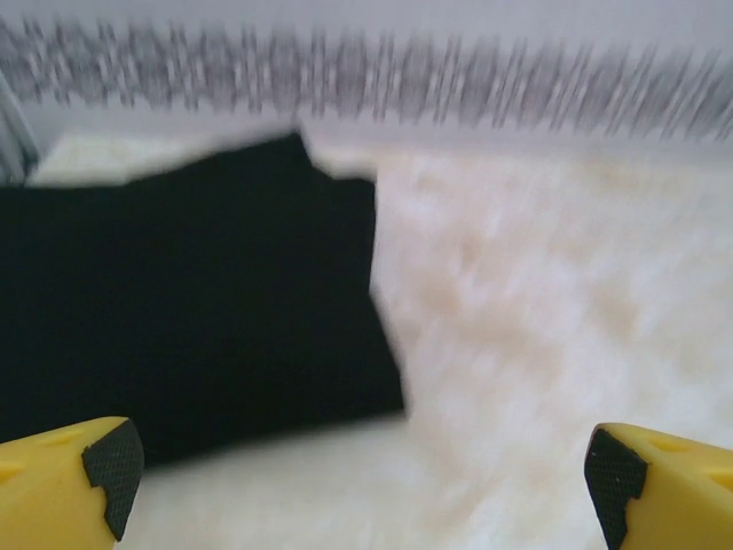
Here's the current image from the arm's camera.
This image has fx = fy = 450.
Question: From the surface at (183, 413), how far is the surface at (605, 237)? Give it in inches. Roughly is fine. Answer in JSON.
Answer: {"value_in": 14}

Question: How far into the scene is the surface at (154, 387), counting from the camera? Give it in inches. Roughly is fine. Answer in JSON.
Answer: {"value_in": 9}

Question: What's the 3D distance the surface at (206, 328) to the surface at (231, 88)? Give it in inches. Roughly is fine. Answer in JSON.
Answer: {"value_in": 11}

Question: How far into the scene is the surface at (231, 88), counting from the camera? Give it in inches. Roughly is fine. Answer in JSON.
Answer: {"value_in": 17}

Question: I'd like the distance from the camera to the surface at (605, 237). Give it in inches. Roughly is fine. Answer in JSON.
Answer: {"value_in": 16}

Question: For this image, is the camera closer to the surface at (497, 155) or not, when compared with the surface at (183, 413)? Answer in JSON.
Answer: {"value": false}

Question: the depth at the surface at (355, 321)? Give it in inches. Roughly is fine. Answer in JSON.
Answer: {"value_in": 10}

